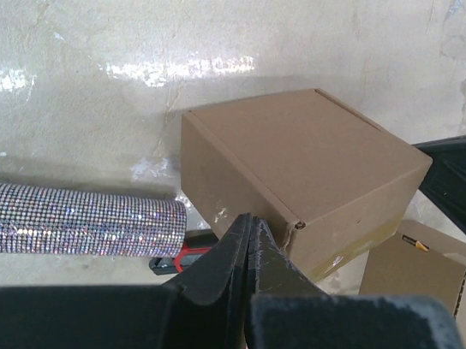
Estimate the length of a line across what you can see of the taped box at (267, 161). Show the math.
True span ≈ 14.7 cm
Edges: (183, 117), (395, 229)
Apparent span = √((395 − 183)² + (229 − 117)²) = 240 px
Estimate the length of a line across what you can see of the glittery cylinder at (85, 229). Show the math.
True span ≈ 3.7 cm
Edges: (84, 253), (89, 192)
Apparent span = √((89 − 84)² + (253 − 192)²) = 61 px
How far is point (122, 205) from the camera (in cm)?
20.8
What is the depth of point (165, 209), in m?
0.221
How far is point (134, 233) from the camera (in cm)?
20.6
